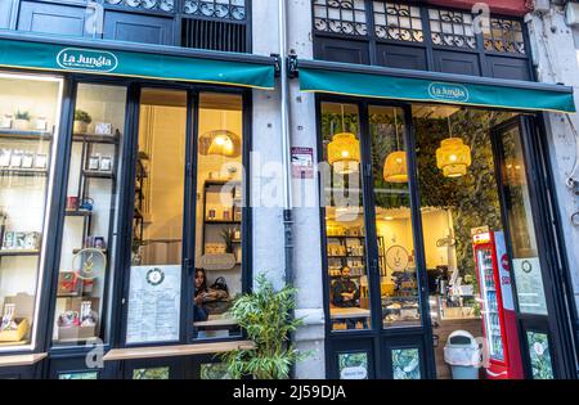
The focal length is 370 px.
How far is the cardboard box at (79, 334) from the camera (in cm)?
346.6
